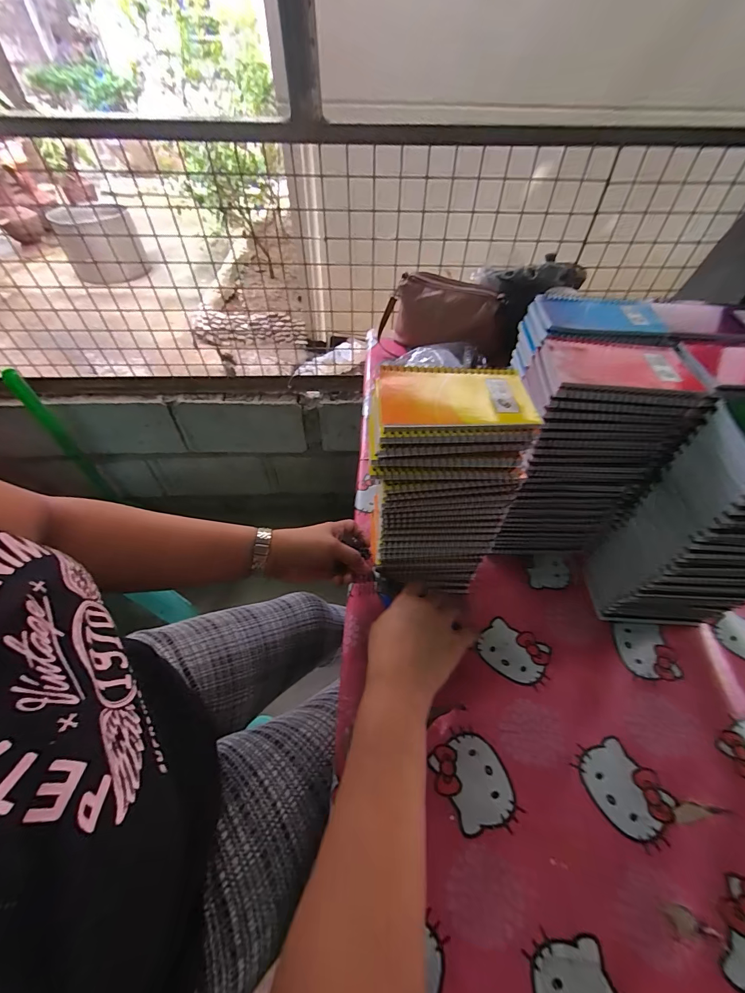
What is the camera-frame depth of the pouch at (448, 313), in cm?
87.8
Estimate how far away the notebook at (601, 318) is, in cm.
44.1
